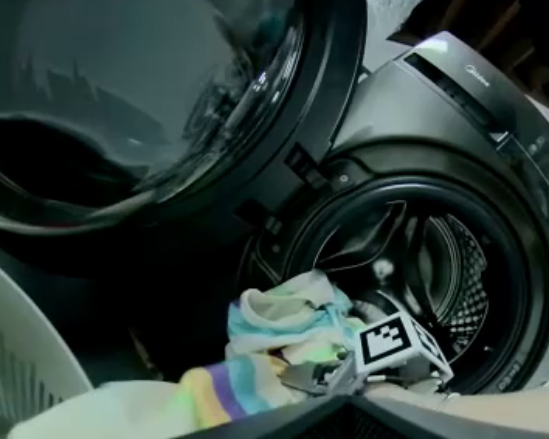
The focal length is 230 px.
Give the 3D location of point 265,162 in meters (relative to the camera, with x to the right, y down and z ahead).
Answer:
(-0.009, -0.058, 0.250)

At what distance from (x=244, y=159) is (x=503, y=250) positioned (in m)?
0.346

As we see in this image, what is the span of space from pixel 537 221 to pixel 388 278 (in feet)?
1.746

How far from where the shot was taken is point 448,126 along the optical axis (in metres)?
0.257

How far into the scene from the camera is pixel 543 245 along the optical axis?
0.190 m

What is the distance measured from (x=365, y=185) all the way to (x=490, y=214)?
0.180m

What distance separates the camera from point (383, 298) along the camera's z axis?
2.213ft

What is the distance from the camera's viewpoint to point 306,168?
0.904 feet

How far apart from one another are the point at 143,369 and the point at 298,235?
0.427 metres

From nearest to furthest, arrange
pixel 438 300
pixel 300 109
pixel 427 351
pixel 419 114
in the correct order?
pixel 427 351 < pixel 300 109 < pixel 419 114 < pixel 438 300

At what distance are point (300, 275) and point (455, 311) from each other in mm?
570

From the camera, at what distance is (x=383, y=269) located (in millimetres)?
698

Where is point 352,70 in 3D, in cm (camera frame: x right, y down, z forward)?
(7.0, -15.7, 22.5)

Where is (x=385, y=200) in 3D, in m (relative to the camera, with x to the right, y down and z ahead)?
(0.144, -0.030, 0.293)

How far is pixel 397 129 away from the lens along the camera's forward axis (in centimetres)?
28.2

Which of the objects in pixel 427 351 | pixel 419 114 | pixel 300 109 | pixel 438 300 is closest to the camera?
pixel 427 351

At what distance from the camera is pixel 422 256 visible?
0.632m

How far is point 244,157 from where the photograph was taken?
9.28 inches

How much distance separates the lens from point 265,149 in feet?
0.795

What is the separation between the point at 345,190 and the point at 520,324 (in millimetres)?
336

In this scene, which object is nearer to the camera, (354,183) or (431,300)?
(354,183)

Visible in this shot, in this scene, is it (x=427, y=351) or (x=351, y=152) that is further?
(x=351, y=152)

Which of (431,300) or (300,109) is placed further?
(431,300)
